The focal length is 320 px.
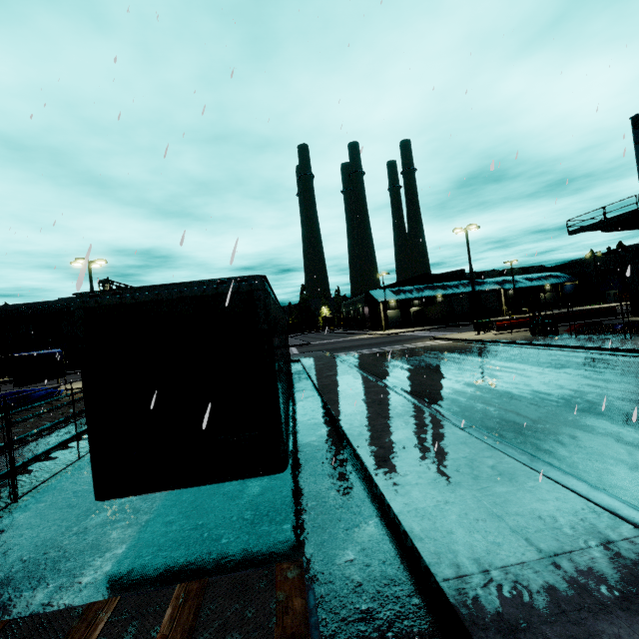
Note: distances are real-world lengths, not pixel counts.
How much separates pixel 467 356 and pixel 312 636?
64.7ft

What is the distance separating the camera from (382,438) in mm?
7289

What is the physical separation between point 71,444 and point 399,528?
32.9 ft

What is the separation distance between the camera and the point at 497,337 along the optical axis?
82.7 feet

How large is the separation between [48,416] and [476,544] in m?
17.7

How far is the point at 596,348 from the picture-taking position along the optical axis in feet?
52.4

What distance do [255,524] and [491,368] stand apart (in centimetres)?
1326

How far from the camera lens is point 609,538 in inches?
142

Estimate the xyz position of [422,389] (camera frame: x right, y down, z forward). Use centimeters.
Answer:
(403, 275, 1247)

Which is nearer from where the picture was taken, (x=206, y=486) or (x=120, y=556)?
(x=120, y=556)

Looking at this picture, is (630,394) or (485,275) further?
(485,275)

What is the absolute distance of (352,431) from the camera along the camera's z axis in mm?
7969

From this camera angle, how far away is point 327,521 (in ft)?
17.2

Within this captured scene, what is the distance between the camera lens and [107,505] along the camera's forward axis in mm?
6633

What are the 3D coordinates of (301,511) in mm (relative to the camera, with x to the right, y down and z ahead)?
(-325, 3379, 5617)

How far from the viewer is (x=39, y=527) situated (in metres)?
6.04

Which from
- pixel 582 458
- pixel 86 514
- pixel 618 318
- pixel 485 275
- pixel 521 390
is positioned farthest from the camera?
pixel 485 275

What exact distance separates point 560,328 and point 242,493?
31185mm

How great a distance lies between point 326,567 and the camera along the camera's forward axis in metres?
4.27

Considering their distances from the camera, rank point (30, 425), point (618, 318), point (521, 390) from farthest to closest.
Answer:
1. point (618, 318)
2. point (30, 425)
3. point (521, 390)

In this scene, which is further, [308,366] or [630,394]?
[308,366]

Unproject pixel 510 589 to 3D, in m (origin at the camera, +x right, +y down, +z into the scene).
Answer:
(1.86, 2.63, 3.11)

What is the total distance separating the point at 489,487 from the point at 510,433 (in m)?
3.13
